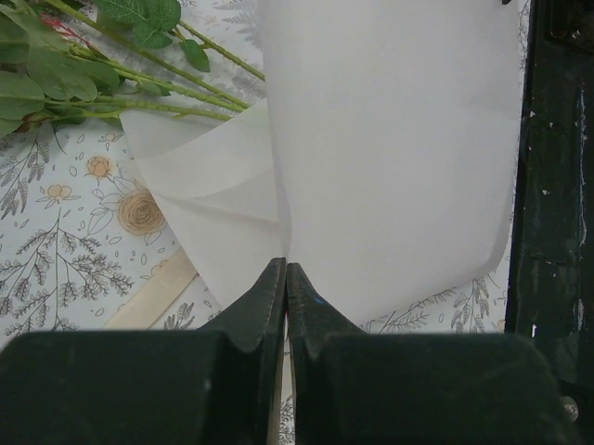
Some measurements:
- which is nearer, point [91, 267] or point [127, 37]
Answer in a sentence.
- The closer one is point [91, 267].
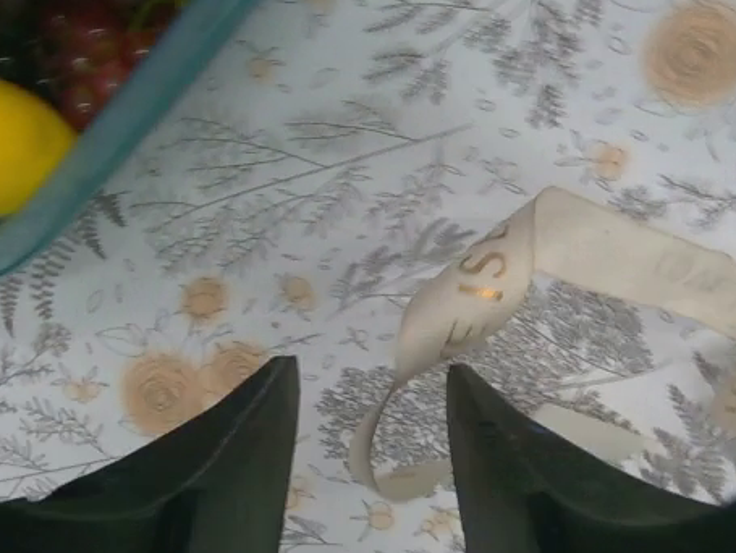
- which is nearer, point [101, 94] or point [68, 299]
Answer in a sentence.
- The closer one is point [101, 94].
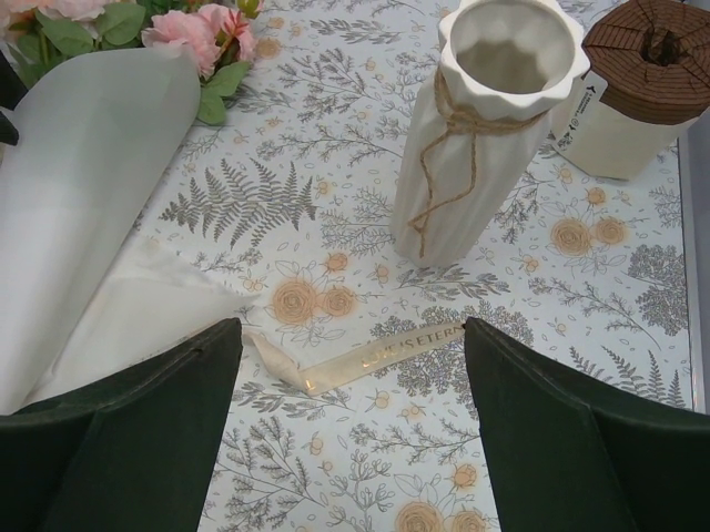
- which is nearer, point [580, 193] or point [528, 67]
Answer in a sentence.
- The closer one is point [528, 67].
